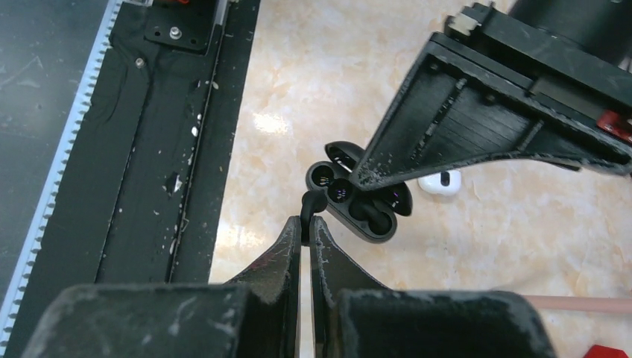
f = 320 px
The photo places point (525, 46) at a depth of 13.2 centimeters.
Along the camera's viewing axis, point (487, 192) is 41.9 centimeters out.
From the camera's viewpoint, the farther of point (129, 178) and point (572, 324) is point (572, 324).
Depth-wise, of point (577, 292) and point (393, 227), the nearer is point (393, 227).
Judging by eye, point (493, 51) is 14.2 centimeters from the camera.
